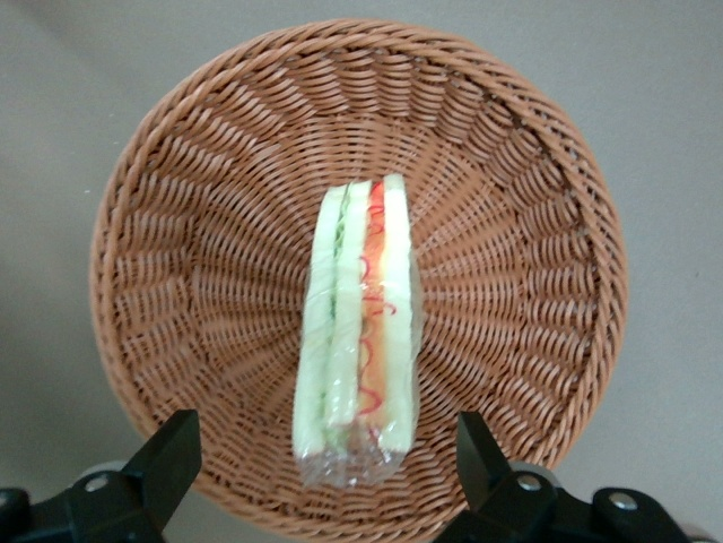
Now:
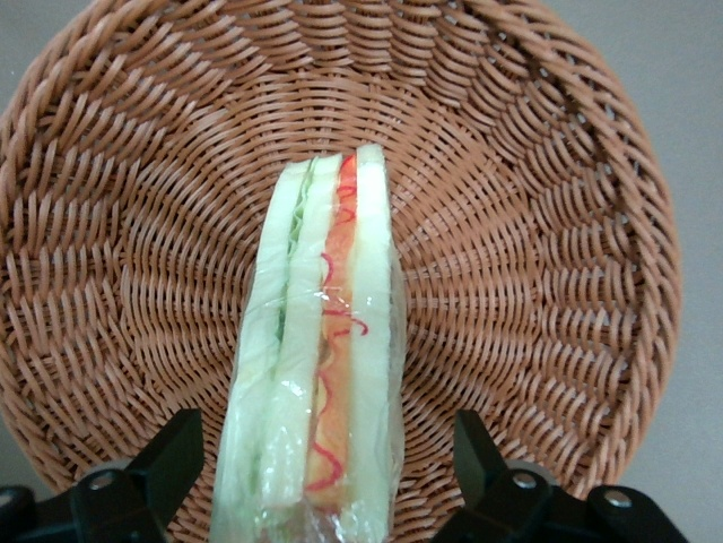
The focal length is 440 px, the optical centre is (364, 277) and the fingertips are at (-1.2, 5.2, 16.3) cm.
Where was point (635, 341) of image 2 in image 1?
[594, 324]
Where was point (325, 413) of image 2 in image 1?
[368, 366]
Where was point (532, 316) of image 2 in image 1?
[519, 307]
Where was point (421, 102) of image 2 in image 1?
[432, 139]
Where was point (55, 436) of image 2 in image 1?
[147, 397]
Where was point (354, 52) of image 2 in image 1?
[380, 102]
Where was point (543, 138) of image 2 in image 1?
[526, 170]
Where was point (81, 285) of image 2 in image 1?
[164, 281]
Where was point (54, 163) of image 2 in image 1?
[154, 188]
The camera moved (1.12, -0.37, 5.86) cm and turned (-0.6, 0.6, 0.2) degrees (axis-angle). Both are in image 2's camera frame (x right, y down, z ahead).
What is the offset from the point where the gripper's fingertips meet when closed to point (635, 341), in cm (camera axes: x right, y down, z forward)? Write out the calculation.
Same point in image 1: (594, 324)
Lens distortion: small
Corrected for the turn = (594, 324) rotated by (0.6, -0.6, -0.2) degrees = (588, 318)
Disparity in x = 588 - 635 = -47 px
Pixels from centre = 588 - 364 = 224 px
Depth = (focal length · move right - pixels from centre · move ahead) / disparity = (440 · 1.12 - 224 · 5.86) / (-47) = (492.8 - 1312.64) / (-47) = -819.84 / (-47) = 17.4 cm
Right of the camera = (x - centre x) · depth / focal length = (635 - 364) · 17.4 / 440 = 10.7 cm
Down from the camera = (y - centre y) · depth / focal length = (341 - 277) · 17.4 / 440 = 2.5 cm
From the fingertips = (right, down, depth) - fingertips = (10.7, 2.5, 17.4) - (-1.2, 5.2, 16.3) = (11.9, -2.7, 1.1) cm
Between the fingers? no
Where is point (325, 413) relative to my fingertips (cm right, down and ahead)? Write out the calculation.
Same point in image 1: (368, 366)
Lens distortion: small
Corrected for the turn = (368, 366) rotated by (0.6, -0.6, -0.2) degrees = (364, 361)
Disparity in y = 361 - 413 = -52 px
Pixels from centre = 361 - 277 = 84 px
Depth = (focal length · move down - pixels from centre · move ahead) / disparity = (440 · (-0.37) - 84 · 5.86) / (-52) = (-162.8 - 492.24) / (-52) = -655.04 / (-52) = 12.6 cm
Right of the camera = (x - centre x) · depth / focal length = (325 - 364) · 12.6 / 440 = -1.1 cm
Down from the camera = (y - centre y) · depth / focal length = (413 - 277) · 12.6 / 440 = 3.9 cm
From the fingertips = (right, down, depth) - fingertips = (-1.1, 3.9, 12.6) - (-1.2, 5.2, 16.3) = (0.1, -1.3, -3.7) cm
Between the fingers? no
